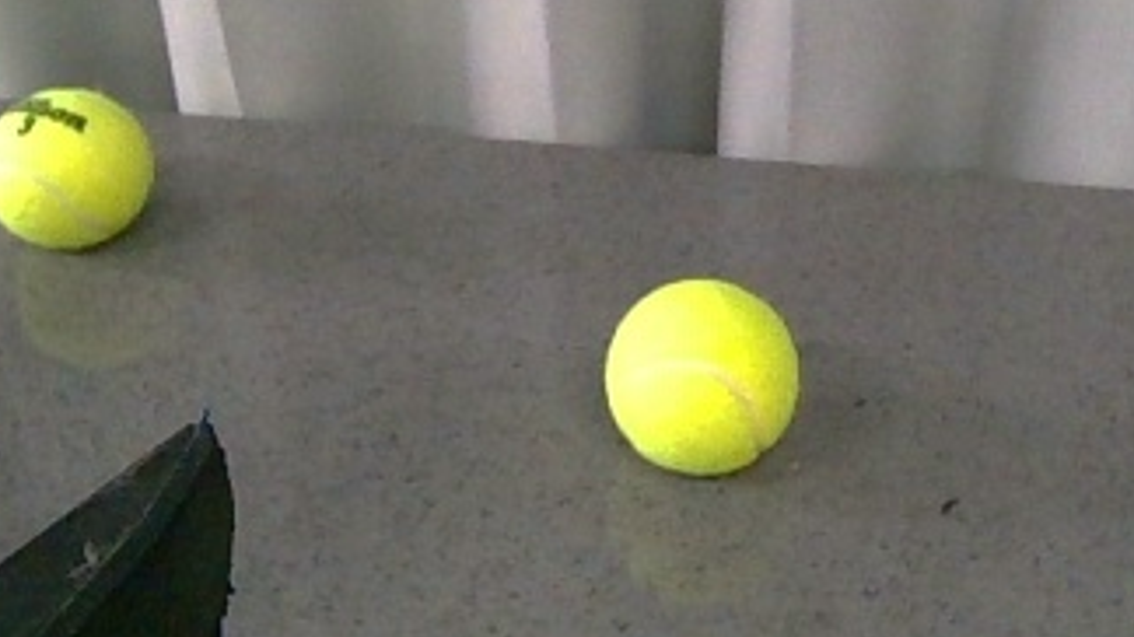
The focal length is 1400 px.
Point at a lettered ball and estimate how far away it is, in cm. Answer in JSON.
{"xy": [64, 162], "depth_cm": 57.5}
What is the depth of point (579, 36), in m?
0.67
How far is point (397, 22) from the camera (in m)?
0.72
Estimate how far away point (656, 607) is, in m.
0.44
